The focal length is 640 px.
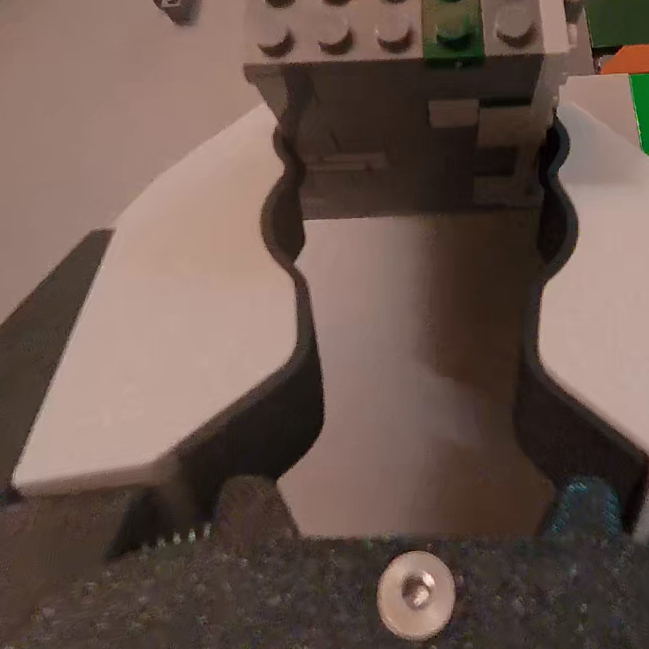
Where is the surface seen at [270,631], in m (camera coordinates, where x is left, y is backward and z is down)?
(0.003, -0.056, 0.021)

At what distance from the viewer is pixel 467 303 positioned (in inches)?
8.05

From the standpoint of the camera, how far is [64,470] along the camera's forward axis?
71mm

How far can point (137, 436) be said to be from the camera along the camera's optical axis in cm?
7.3

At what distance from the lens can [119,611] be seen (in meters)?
0.06

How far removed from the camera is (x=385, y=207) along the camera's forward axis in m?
0.14

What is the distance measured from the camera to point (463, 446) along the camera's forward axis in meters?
0.20

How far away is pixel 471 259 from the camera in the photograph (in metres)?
0.21

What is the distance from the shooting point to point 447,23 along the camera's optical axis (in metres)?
0.07

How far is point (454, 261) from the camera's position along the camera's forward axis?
208 mm
